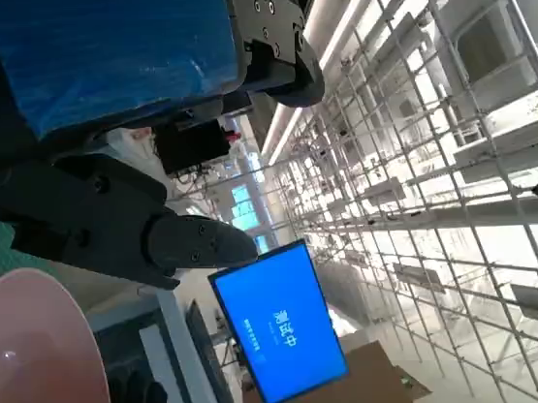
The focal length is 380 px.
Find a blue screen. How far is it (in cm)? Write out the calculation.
Position in the image: (277, 336)
Edges: (236, 342), (326, 306)
Apparent size = √((326 − 236)² + (342 − 306)²) = 97 px
Real size ≈ 31.8 cm
Distance = focal length × real size / apparent size = 380 × 31.8 / 97 = 124.6 cm
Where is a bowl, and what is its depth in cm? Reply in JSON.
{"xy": [30, 350], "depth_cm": 33.8}
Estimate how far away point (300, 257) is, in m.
1.243
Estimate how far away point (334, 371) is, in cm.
127.2
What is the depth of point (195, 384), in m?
1.062
